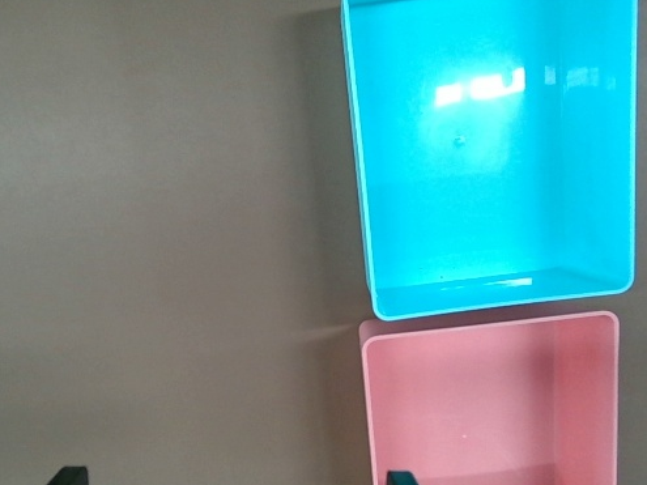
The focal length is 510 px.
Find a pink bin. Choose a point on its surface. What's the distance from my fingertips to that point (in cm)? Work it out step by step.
Where the fingertips would meet: at (241, 481), depth ≈ 16.4 cm
Pink bin: at (497, 412), depth ≈ 58.9 cm
Forward = object depth − fingertip depth = 58.9 − 16.4 = 42.5 cm
Right of the fingertips ≈ 27.1 cm
Down from the fingertips ≈ 7.5 cm
Distance = √(forward² + right² + down²) = √(42.5² + 27.1² + 7.5²) = 51.0 cm
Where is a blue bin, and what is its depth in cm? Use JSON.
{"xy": [494, 89], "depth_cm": 52.4}
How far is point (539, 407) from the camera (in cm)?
58.5
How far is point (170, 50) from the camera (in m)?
0.527
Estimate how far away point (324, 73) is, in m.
0.527
